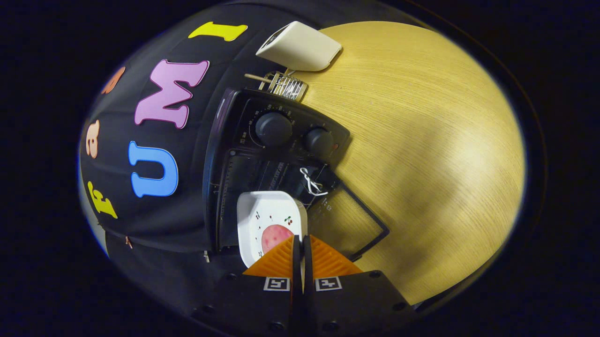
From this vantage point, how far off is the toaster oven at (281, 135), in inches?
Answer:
5.9
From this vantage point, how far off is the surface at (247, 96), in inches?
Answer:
4.6
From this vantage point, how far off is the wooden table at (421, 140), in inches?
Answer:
6.0
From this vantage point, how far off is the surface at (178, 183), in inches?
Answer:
23.6
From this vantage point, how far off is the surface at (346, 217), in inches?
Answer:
9.6
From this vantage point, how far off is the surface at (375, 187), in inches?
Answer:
8.2
